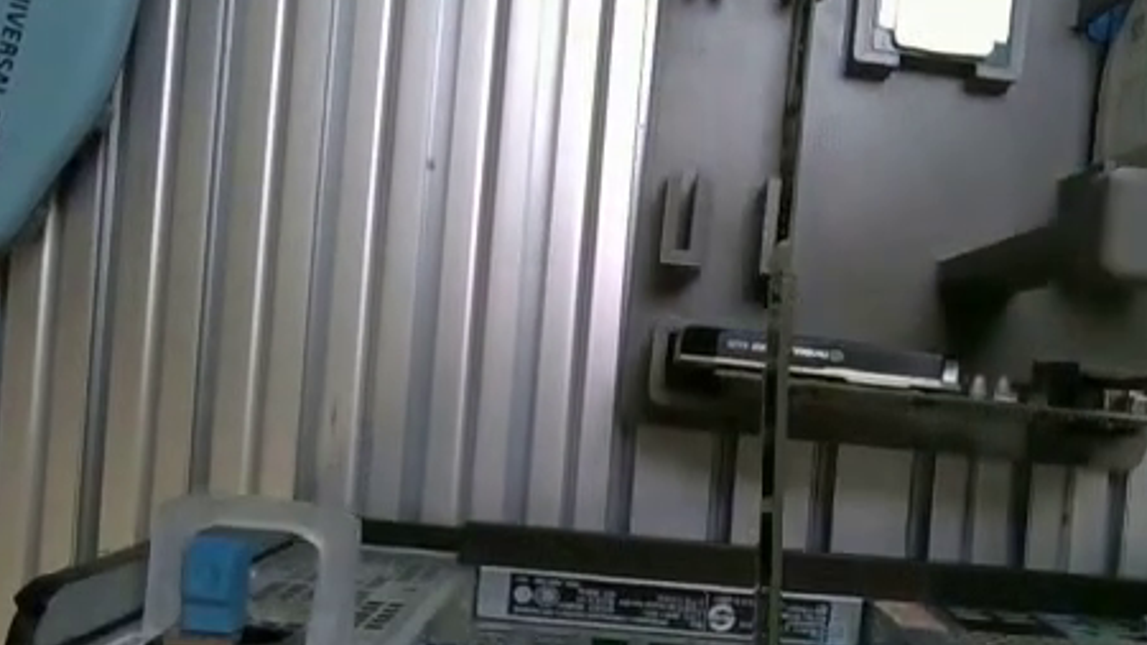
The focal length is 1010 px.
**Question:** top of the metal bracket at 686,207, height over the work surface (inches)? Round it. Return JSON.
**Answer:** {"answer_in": 1}

